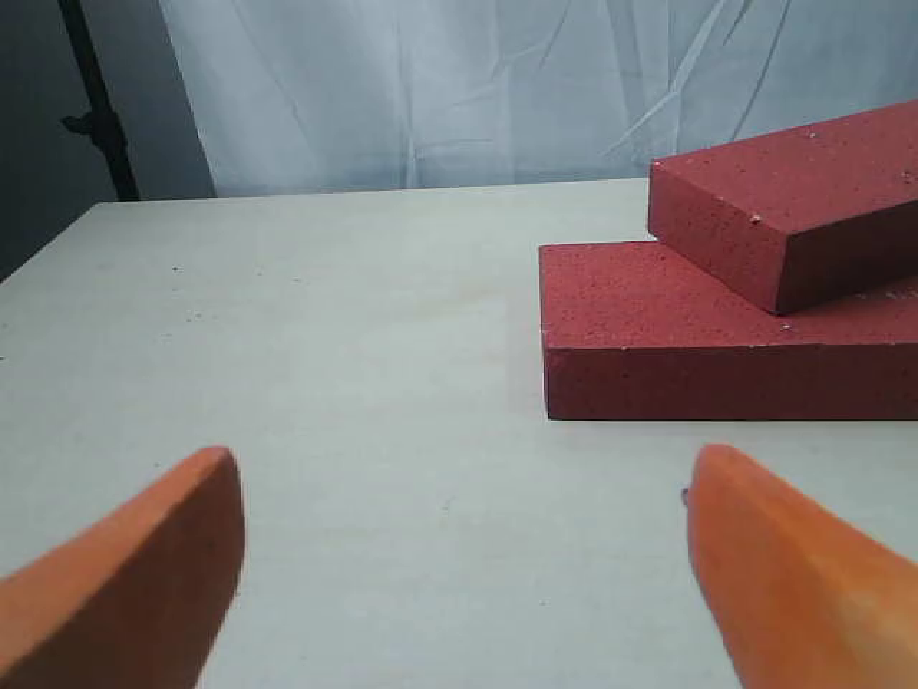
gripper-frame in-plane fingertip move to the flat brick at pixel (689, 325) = 0.12 metres to the right, 0.07 metres down
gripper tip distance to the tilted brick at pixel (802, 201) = 0.33 metres
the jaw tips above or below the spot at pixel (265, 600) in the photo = above
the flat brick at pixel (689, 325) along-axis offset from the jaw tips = 0.25 metres
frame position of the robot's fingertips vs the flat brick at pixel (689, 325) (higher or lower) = lower
